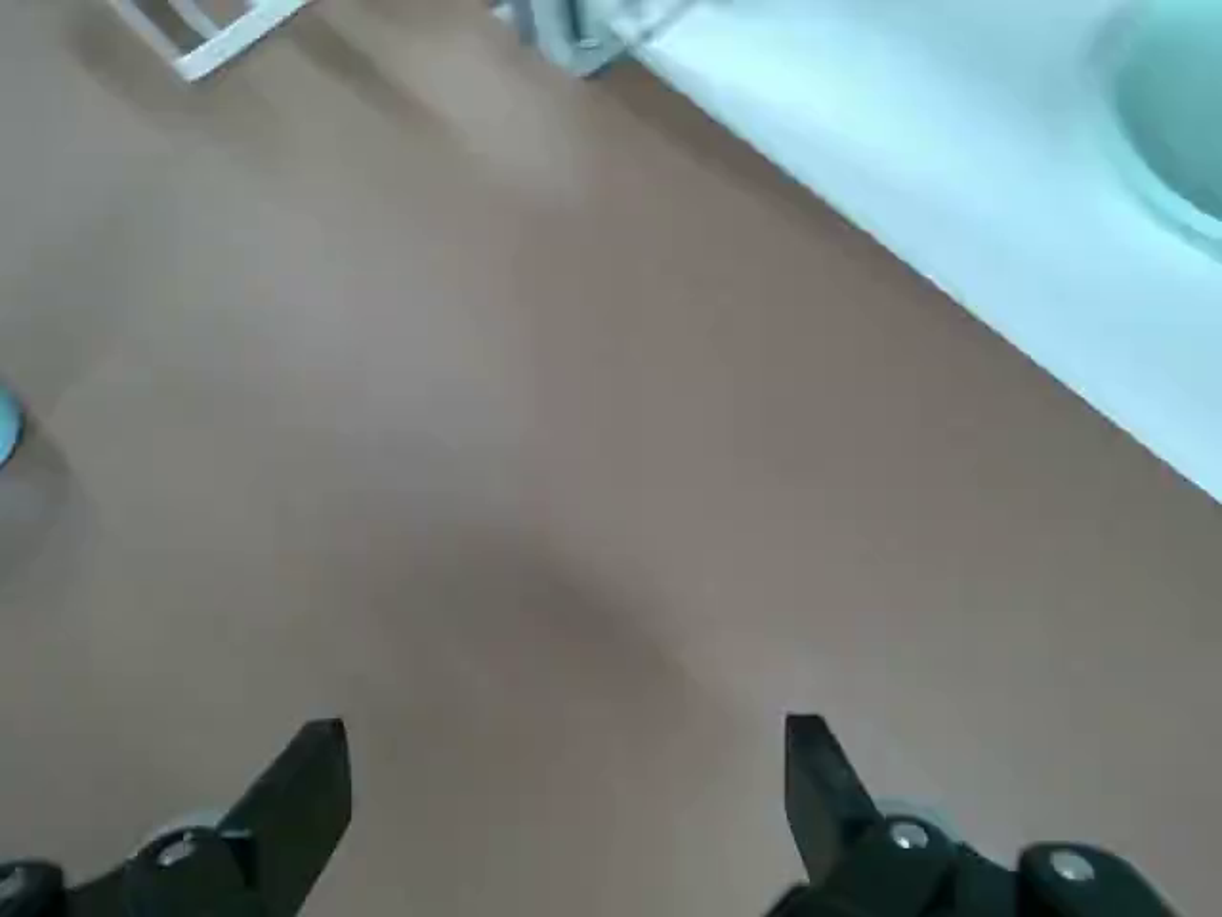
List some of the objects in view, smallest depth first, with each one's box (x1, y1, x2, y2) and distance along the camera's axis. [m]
light blue round object: [0, 390, 23, 466], 0.367 m
light blue round object: [1109, 0, 1222, 252], 0.389 m

